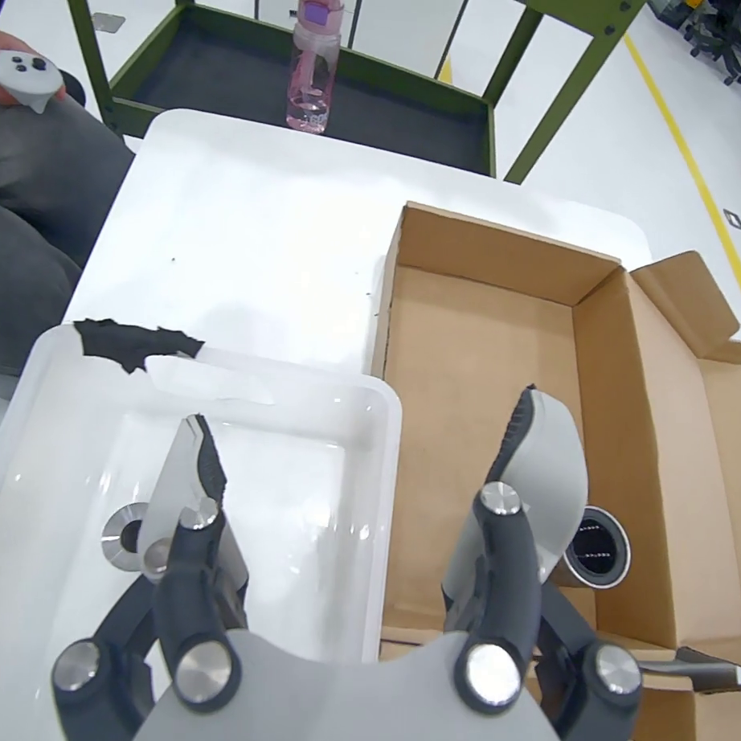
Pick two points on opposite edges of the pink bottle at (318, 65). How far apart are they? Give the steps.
Physical size: about 7.1 cm
Endpoints: (293, 63), (336, 68)
Apparent size = sqrt((336 - 293)^2 + (68 - 63)^2) = 43 px
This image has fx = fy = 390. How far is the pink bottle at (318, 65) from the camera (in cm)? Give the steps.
Distance = focal length * physical size / apparent size = 390 * 7.1 / 43 = 64.4 cm
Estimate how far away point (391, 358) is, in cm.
33.9
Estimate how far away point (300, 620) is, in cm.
26.0
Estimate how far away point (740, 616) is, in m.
0.34
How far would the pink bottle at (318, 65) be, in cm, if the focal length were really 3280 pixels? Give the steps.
Distance = focal length * physical size / apparent size = 3280 * 7.1 / 43 = 541.6 cm
